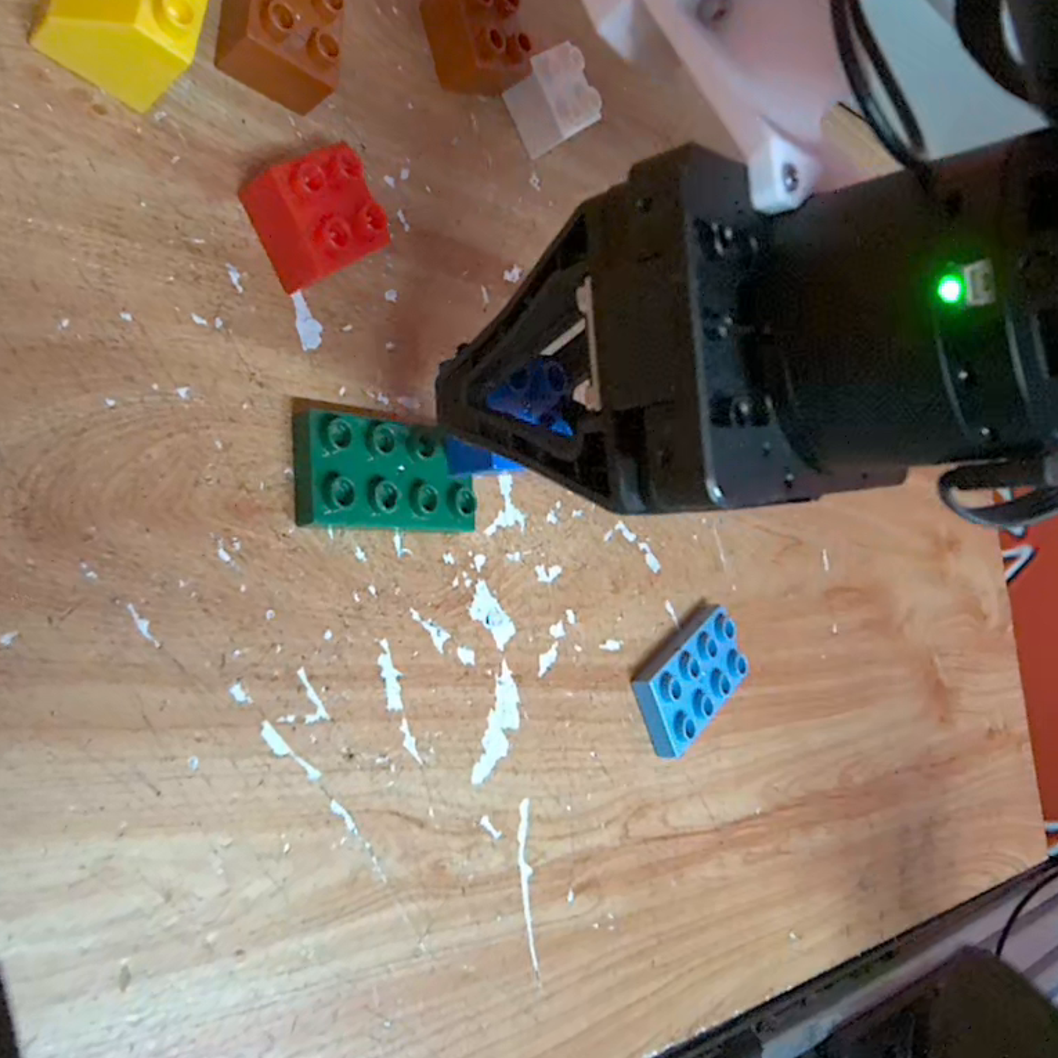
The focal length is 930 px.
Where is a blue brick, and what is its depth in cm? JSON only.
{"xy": [696, 671], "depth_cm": 37.5}
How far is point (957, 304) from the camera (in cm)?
16.8
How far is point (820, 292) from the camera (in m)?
0.185
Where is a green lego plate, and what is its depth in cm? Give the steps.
Pixel: (374, 481)
Edges: (382, 528), (387, 420)
Size in the image = sqrt((387 - 382)^2 + (528 - 420)^2) = 108 px
Actual size: about 3.1 cm
Distance = focal length * actual size / size in the image = 930 * 3.1 / 108 = 26.7 cm
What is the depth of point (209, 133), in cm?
27.1
